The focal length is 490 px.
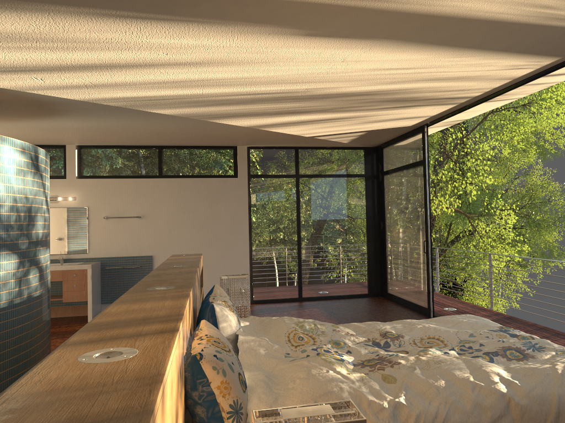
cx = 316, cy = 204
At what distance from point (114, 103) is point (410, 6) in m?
1.69

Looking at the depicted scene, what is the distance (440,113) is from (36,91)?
427 cm

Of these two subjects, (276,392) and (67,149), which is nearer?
(276,392)

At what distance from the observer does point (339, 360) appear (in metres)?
2.25

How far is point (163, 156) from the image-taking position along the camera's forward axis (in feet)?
24.3

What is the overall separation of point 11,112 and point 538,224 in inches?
667

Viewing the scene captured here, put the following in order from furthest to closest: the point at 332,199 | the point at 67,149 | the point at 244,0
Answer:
the point at 332,199
the point at 67,149
the point at 244,0

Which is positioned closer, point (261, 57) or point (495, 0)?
point (495, 0)

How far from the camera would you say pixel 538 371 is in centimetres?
216

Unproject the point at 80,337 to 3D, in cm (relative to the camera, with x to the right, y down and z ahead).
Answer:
(-69, 39, 141)

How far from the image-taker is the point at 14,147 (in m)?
2.36

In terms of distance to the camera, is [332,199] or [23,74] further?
[332,199]

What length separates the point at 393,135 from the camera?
689cm

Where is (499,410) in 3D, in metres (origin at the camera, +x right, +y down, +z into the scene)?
(0.72, 0.81, 1.91)

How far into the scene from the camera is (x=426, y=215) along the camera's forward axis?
247 inches

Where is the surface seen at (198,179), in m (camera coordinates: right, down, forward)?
(-1.79, -0.37, 7.42)

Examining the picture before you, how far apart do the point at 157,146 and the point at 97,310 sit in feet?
8.30

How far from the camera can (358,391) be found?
75.2 inches

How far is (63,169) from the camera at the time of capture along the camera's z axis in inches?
280

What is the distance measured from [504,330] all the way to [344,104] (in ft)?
6.85

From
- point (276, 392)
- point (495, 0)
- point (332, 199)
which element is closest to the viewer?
point (276, 392)

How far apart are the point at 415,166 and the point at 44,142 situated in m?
5.00

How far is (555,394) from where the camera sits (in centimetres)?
198
